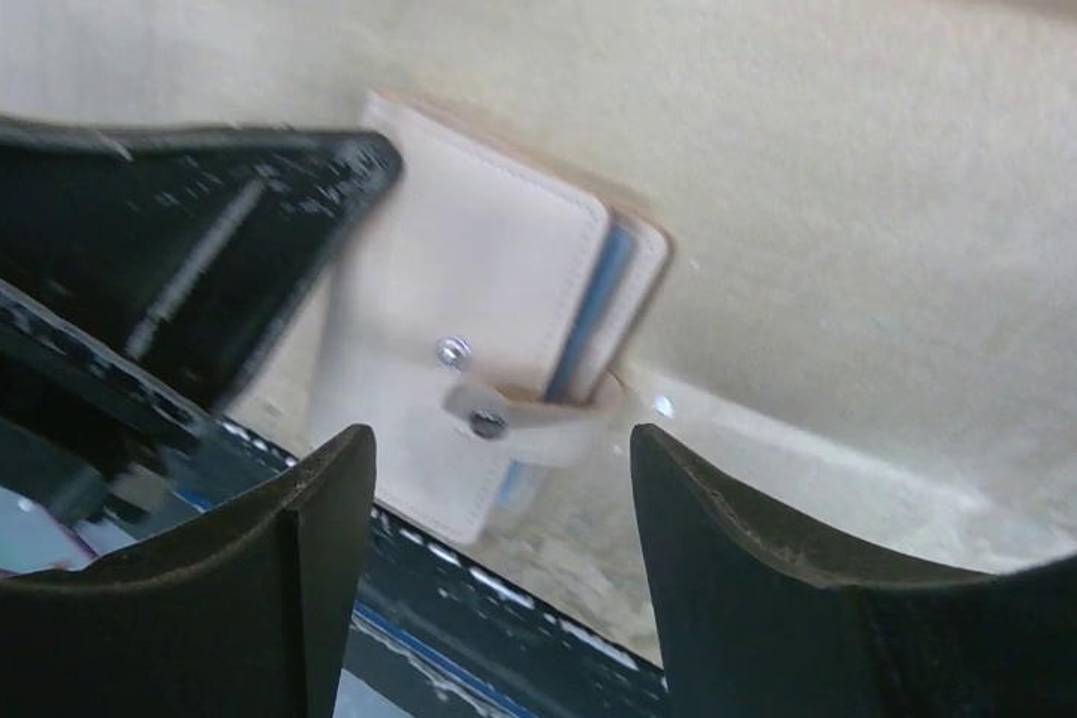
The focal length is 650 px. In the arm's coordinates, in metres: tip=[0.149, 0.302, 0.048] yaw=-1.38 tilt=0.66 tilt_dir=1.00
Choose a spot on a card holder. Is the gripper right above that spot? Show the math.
Card holder: pixel (462, 268)
Going straight down, the gripper lands at: (560, 381)
Gap right in the image ≈ -0.027 m
Gap up in the image ≈ 0.029 m
Image right, in the arm's axes = (cos(yaw), sin(yaw)) = (cos(-1.38), sin(-1.38)) = (0.190, -0.982)
Image up, in the arm's axes = (-sin(yaw), cos(yaw)) = (0.982, 0.190)
Move = gap right × image right + gap up × image up = -0.027 × (0.190, -0.982) + 0.029 × (0.982, 0.190) = (0.023, 0.032) m
Target = tip + move = (0.149, 0.302) + (0.023, 0.032) = (0.172, 0.334) m
Length of the move = √(0.023² + 0.032²) = 0.039 m
Lined up (within 0.02 m)? 0.039 ≥ 0.02, so no
